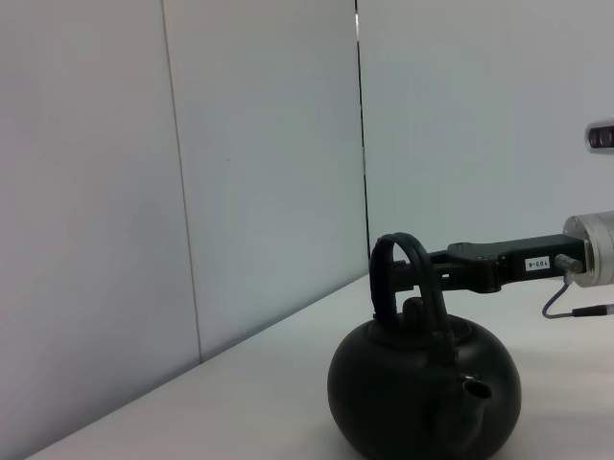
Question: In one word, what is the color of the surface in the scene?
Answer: White

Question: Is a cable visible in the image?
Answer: Yes, a thin cable is visible on the right side of the image.

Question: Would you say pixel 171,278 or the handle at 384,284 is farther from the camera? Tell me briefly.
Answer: Measured from the camera, the farther of pixel 171,278 and the handle at 384,284 is pixel 171,278.

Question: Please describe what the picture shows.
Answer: The picture shows a robotic gripper at the handle of a round black teapot, which rests on a pale surface in front of plain white panels.

